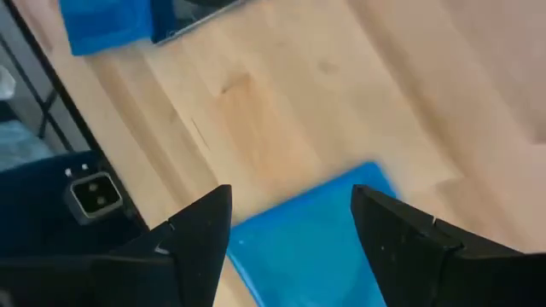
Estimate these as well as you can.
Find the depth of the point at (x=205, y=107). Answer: ~257 mm
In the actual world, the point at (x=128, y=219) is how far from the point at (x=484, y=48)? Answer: ~364 mm
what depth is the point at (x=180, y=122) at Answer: ~275 mm
